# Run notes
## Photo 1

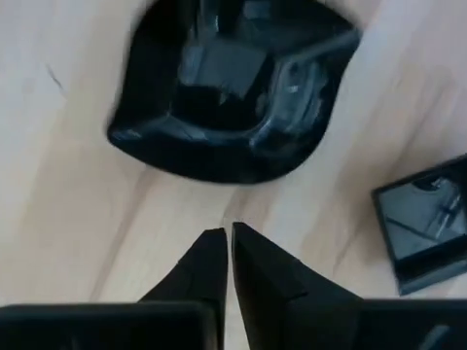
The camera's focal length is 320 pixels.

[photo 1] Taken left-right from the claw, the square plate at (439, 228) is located 10 cm to the right.
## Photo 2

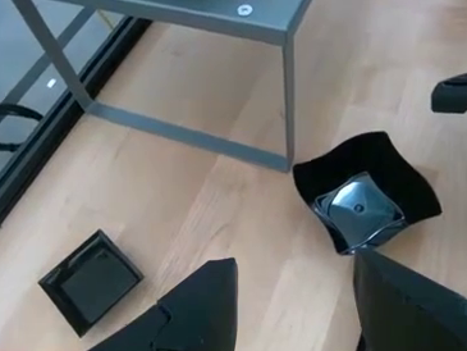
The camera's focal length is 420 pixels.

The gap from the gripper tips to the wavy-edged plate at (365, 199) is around 25 cm.
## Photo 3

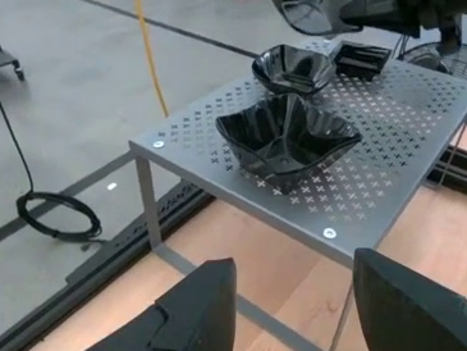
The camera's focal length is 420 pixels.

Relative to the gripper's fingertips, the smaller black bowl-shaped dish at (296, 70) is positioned 3 cm to the right, 3 cm up and 33 cm forward.
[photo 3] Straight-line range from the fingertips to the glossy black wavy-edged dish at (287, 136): 27 cm.
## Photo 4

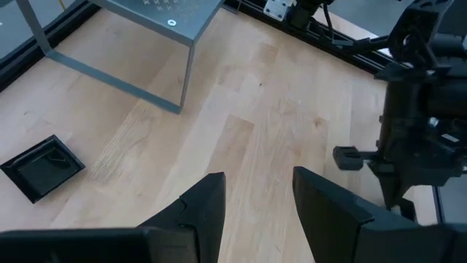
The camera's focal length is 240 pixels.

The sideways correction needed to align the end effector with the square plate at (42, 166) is 25 cm to the left.
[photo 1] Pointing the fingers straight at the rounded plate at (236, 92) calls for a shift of 1 cm to the right and 4 cm up.
